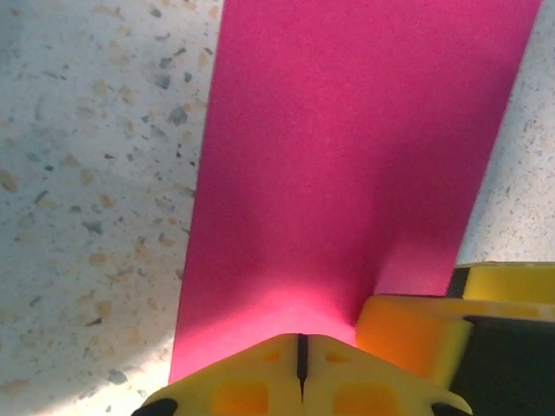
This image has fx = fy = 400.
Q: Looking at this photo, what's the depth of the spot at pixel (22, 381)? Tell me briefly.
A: 0.077 meters.
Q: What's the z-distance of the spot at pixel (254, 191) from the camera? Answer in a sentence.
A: The spot at pixel (254, 191) sits about 0.090 meters away.
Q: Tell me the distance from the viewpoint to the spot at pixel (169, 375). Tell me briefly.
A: About 0.099 meters.
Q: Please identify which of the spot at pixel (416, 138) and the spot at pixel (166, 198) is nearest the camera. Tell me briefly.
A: The spot at pixel (166, 198), it seems.
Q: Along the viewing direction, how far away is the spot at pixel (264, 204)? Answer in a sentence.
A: That's 0.092 meters.
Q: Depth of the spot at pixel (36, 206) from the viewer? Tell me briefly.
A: Approximately 0.069 meters.
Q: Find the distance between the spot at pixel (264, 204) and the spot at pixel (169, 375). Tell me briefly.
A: Estimated: 0.048 meters.
